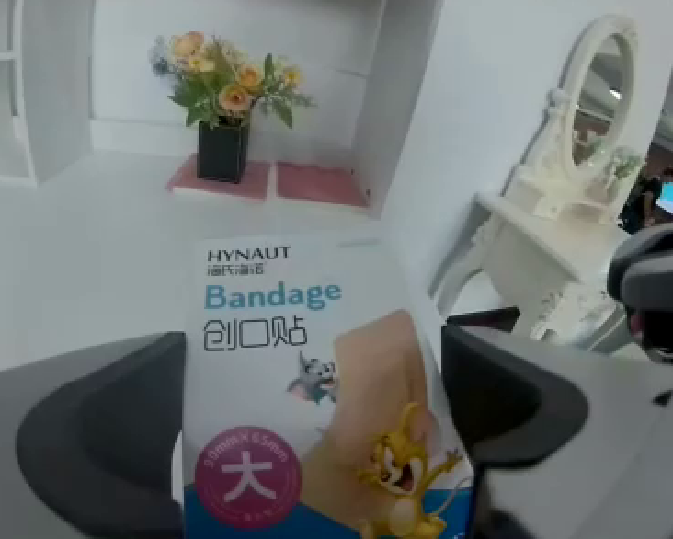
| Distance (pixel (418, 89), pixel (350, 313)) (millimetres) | 470 |
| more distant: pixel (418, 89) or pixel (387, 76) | pixel (387, 76) |
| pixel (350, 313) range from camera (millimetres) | 101 |
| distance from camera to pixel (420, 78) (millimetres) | 400 |
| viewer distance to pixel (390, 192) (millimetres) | 534 |
